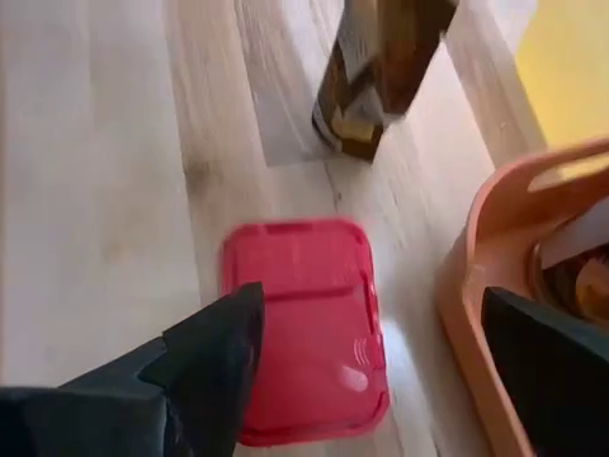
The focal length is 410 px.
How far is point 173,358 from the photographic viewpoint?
0.068m

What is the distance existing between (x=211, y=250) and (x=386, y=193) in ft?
0.327

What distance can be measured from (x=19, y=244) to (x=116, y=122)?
0.080 meters

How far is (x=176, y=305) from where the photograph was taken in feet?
0.669

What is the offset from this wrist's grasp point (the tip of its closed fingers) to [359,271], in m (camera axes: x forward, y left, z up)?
(0.020, 0.002, 0.006)

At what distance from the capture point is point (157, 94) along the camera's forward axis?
0.805ft

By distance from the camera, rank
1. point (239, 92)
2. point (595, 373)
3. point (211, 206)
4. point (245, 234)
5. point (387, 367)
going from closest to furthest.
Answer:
point (595, 373), point (245, 234), point (387, 367), point (211, 206), point (239, 92)

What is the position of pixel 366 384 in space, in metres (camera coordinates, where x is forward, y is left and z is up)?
(0.116, -0.018, -0.044)

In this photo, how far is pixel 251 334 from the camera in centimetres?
9.8

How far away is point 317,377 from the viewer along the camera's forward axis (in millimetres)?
116

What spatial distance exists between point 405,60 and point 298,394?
0.397 ft

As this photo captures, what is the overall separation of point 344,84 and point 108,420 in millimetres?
183

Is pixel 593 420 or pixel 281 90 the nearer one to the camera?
pixel 593 420

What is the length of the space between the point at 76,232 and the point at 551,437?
0.710 ft

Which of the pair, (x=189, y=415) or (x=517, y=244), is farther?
(x=517, y=244)

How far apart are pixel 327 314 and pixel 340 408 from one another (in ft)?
0.086

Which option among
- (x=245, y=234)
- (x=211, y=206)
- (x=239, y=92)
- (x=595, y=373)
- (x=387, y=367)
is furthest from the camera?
(x=239, y=92)

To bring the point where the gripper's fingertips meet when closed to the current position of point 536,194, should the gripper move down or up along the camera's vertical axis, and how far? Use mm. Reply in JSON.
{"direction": "up", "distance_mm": 34}

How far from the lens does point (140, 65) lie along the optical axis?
0.252m

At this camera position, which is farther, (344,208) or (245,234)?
(344,208)

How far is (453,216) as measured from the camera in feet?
0.743

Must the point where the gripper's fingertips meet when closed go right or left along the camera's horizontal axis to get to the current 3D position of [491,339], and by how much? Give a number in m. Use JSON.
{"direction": "right", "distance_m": 0.028}

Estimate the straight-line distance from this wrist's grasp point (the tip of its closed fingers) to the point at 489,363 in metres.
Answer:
0.071

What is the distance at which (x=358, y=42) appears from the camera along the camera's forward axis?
18.8 cm

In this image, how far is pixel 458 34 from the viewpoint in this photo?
0.899 ft

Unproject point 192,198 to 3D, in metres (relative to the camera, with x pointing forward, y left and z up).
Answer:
(0.224, 0.059, 0.016)

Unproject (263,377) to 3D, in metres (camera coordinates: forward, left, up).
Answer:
(0.116, 0.011, -0.042)
